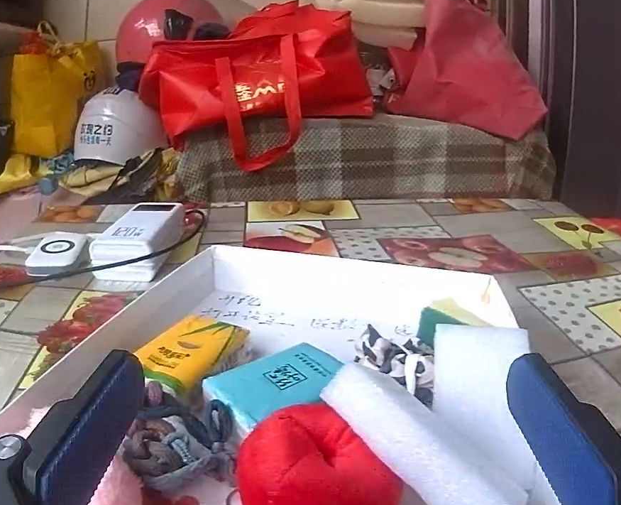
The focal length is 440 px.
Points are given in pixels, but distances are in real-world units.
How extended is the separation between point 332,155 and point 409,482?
683mm

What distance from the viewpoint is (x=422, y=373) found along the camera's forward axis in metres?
0.216

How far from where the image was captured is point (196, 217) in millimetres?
593

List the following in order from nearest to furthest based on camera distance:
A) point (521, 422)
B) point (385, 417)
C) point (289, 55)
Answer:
point (521, 422) < point (385, 417) < point (289, 55)

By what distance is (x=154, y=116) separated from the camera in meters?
0.824

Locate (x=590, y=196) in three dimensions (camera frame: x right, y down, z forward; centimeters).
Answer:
(61.8, -12.0, 82.1)

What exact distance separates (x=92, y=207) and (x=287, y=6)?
1.684 ft

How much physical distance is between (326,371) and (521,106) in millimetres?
699

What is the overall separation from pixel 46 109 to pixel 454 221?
0.795 metres

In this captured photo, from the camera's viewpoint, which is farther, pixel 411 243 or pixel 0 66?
pixel 0 66

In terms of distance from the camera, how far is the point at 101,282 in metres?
0.397

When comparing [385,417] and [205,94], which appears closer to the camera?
[385,417]

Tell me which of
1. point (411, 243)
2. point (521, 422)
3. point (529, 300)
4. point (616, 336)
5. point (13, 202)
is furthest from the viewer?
point (13, 202)

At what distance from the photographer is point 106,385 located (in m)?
0.091

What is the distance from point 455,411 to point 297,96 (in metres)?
0.605

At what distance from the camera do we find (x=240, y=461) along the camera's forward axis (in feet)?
0.519

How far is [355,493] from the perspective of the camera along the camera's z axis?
0.457ft

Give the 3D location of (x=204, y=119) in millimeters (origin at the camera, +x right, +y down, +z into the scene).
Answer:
(-182, -223, 702)

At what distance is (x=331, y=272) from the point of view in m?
0.360

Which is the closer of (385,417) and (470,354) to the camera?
(385,417)

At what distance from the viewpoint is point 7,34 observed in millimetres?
648

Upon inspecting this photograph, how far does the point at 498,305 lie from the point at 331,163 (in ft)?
1.682

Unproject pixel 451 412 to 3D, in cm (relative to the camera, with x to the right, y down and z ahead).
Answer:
(6.3, 7.3, 18.1)
